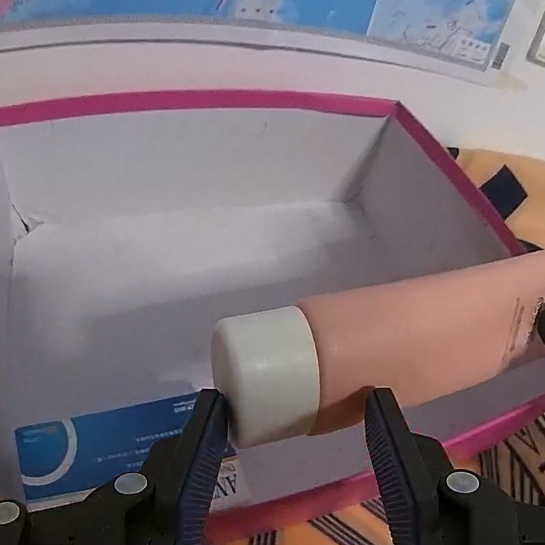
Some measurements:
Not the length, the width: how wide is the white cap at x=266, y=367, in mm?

28

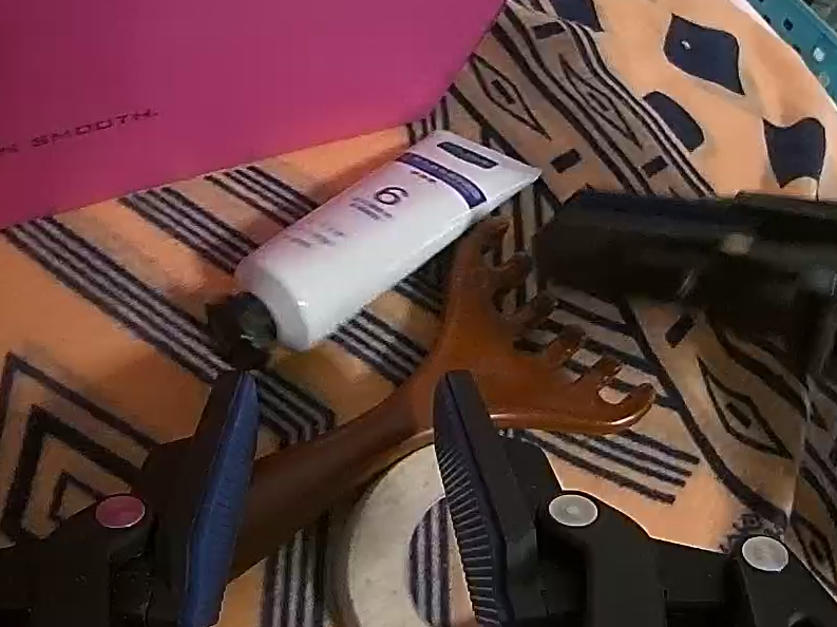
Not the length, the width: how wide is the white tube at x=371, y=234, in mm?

25

